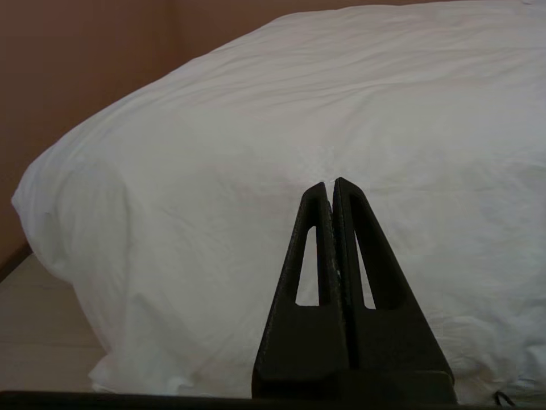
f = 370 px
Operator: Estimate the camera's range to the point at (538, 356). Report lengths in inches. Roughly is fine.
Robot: about 18 in
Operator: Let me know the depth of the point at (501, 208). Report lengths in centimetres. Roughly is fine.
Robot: about 42 cm
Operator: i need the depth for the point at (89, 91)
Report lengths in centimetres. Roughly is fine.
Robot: about 167 cm
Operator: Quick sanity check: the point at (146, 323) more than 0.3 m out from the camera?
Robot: yes
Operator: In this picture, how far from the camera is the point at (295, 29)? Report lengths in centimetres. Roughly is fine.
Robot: about 118 cm
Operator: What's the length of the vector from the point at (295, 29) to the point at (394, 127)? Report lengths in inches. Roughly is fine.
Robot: about 33 in
